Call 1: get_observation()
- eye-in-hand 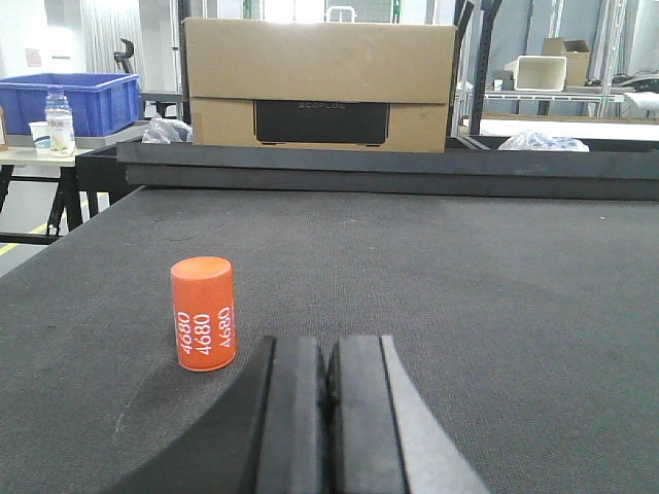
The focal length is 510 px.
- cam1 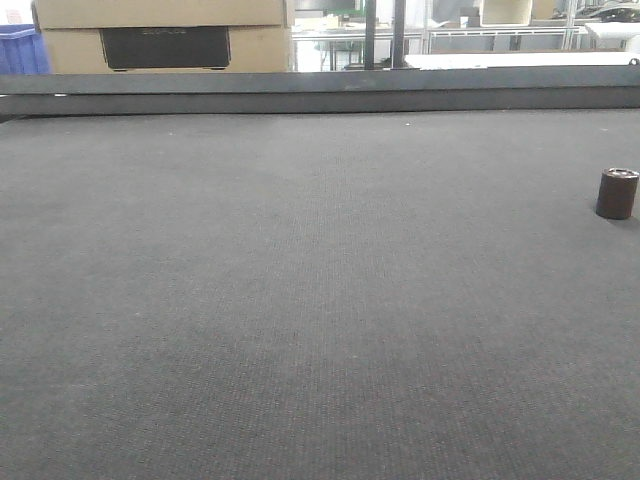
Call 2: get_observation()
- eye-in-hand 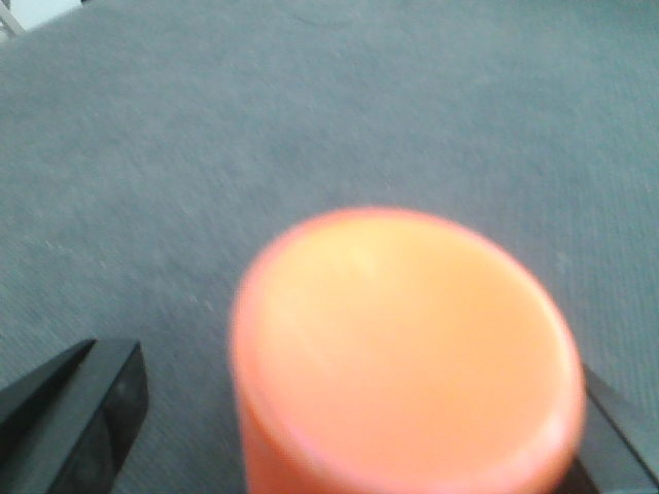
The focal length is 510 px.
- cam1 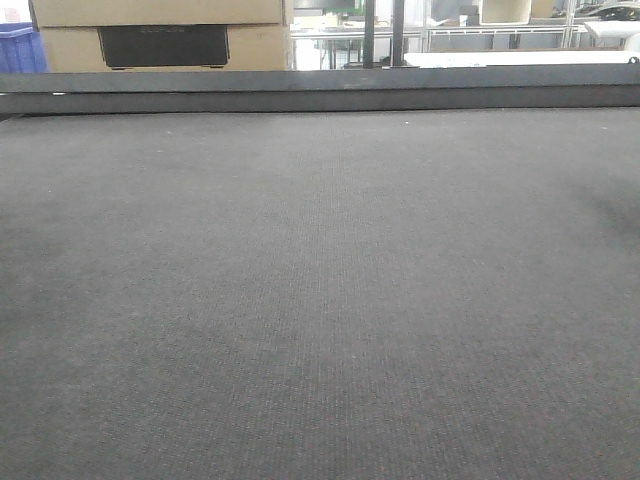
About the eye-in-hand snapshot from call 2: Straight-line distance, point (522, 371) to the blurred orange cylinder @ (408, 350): 14 mm.
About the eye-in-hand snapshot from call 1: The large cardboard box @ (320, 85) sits 884 mm from the camera.
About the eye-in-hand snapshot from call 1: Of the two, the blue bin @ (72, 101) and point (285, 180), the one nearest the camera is point (285, 180).
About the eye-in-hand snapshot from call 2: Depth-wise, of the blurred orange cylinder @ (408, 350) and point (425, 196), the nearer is the blurred orange cylinder @ (408, 350).
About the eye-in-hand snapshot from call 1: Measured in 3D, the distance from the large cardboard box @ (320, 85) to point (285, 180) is 176 mm.
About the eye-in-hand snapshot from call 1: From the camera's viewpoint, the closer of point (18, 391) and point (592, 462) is point (592, 462).
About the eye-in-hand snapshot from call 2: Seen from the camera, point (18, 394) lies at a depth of 77 mm.
